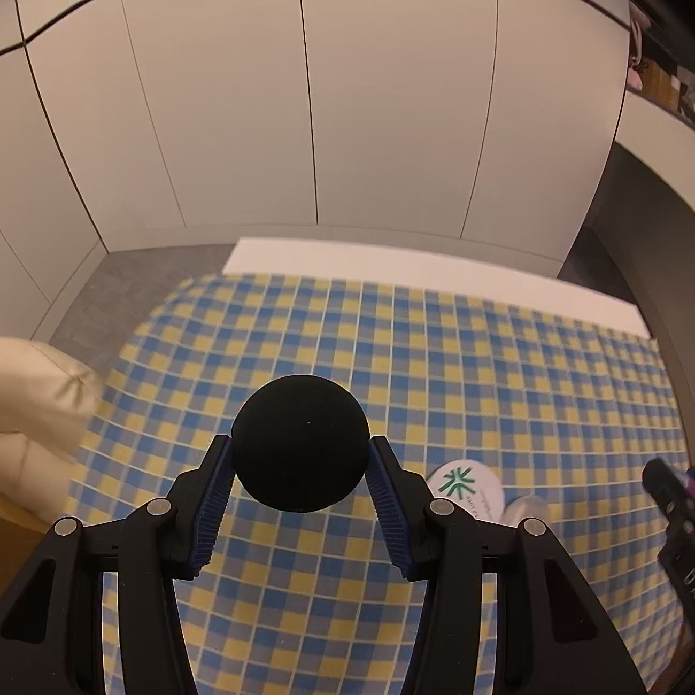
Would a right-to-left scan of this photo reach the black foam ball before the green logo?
no
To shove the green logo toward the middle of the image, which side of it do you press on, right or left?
right
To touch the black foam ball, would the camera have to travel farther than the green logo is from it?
no
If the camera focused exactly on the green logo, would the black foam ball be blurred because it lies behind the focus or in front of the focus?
in front of the focus
